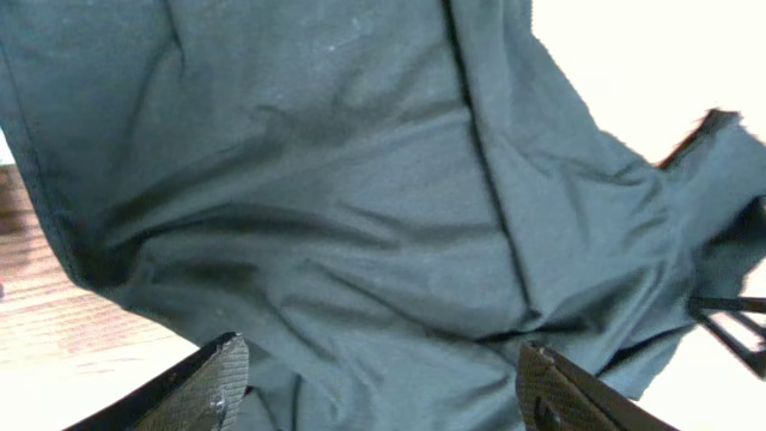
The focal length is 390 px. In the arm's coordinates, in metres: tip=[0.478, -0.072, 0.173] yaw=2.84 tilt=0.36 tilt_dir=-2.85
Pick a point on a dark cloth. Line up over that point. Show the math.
Dark cloth: pixel (330, 180)
Where the gripper would land: (303, 200)
Offset right in the picture ≈ 0.019 m
Offset up in the picture ≈ 0.013 m
Picture right, in the arm's axes = (cos(yaw), sin(yaw)) = (cos(2.84), sin(2.84)) = (-0.955, 0.297)
Picture up, in the arm's axes = (-sin(yaw), cos(yaw)) = (-0.297, -0.955)
Move = offset right × picture right + offset up × picture up = 0.019 × (-0.955, 0.297) + 0.013 × (-0.297, -0.955) = (-0.022, -0.007) m
Goal = tip + move = (0.478, -0.072) + (-0.022, -0.007) = (0.456, -0.079) m
Distance to move = √((-0.022)² + (-0.007)²) = 0.023 m
Lined up before moving (within 0.02 m)? 0.023 ≥ 0.02, so no
